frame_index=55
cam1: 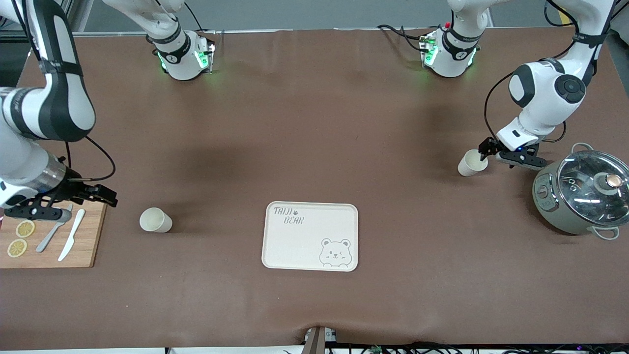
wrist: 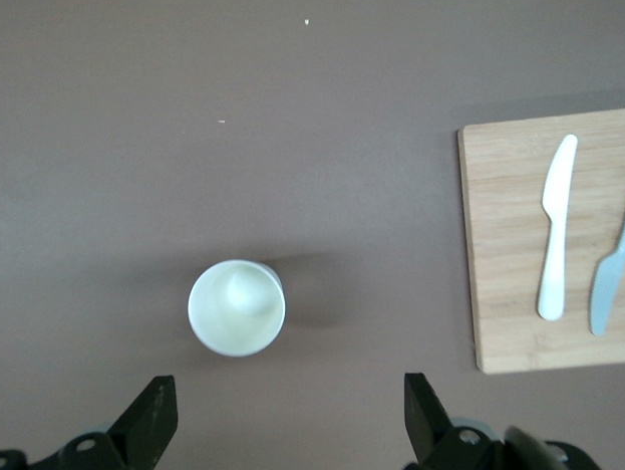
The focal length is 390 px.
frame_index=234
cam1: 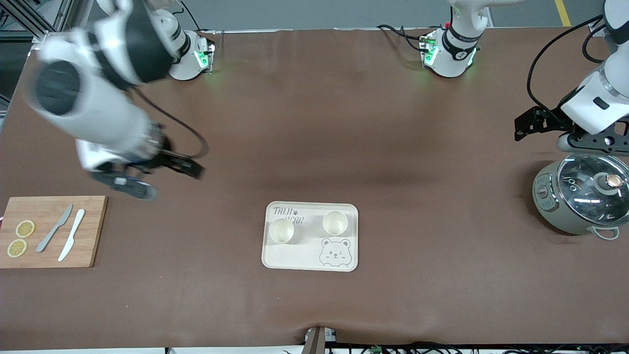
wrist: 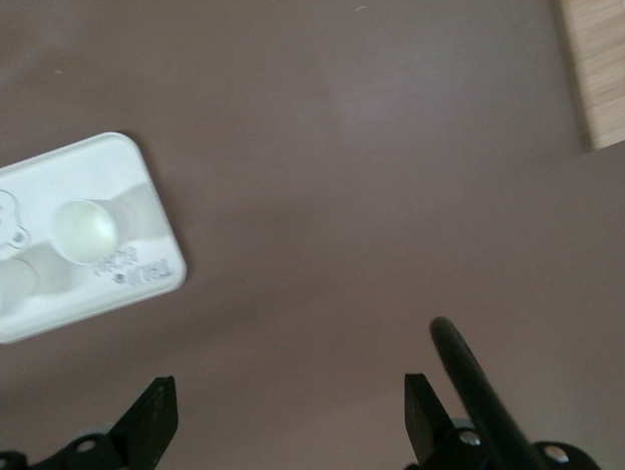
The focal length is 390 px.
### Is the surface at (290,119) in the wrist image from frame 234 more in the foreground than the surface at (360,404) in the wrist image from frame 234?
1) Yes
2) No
1

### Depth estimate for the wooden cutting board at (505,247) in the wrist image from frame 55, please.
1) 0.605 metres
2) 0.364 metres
2

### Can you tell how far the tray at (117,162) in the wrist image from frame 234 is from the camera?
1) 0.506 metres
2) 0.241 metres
1

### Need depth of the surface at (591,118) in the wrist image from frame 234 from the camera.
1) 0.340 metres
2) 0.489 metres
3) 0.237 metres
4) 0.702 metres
2

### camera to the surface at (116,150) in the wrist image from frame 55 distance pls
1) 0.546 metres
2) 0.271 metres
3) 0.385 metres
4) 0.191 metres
3

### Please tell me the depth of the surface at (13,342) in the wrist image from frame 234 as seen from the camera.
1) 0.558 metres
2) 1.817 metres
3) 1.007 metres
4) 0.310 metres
1

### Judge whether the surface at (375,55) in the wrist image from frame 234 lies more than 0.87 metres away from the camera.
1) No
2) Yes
1

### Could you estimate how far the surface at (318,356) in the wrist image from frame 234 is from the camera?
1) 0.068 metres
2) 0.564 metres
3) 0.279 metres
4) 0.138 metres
2

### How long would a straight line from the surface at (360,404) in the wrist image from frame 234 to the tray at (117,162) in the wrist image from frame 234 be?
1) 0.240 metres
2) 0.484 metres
2

